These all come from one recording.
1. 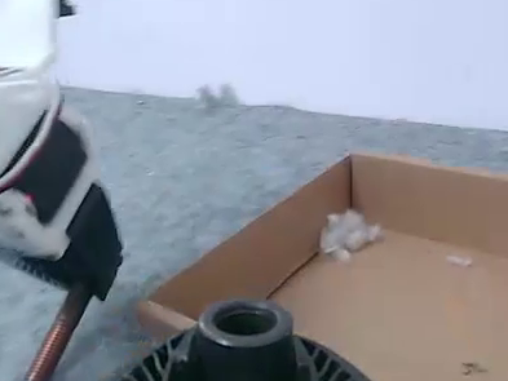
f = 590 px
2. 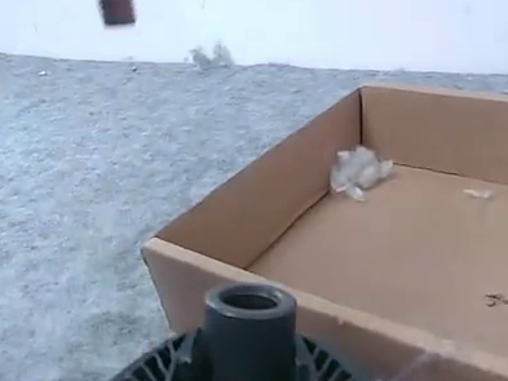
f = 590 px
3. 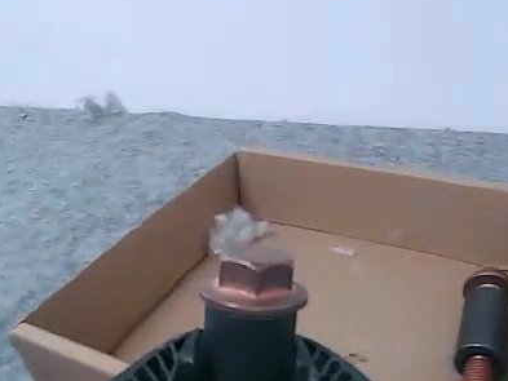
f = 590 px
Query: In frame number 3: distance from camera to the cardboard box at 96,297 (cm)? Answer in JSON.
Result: {"answer_cm": 23}
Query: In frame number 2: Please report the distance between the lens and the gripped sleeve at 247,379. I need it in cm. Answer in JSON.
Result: {"answer_cm": 11}
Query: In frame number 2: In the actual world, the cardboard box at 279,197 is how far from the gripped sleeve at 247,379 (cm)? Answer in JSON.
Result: {"answer_cm": 15}
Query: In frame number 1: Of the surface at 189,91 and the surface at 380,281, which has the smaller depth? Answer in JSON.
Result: {"answer": "surface at 380,281"}
